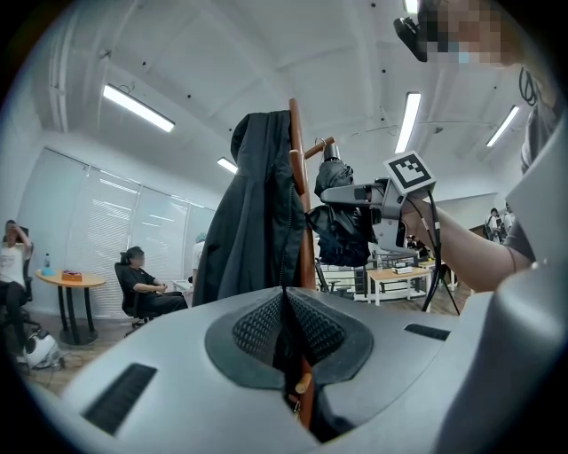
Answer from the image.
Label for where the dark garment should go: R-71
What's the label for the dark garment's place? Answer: The label is R-71.
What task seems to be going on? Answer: Handling items on a coat rack
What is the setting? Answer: It is an indoor room with a white ceiling and long strip lights.
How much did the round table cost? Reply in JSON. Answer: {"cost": null, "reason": "can't tell from the photo"}
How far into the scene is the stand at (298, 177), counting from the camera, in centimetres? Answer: 26.4
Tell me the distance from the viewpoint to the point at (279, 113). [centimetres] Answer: 38.9
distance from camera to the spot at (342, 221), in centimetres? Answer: 22.1
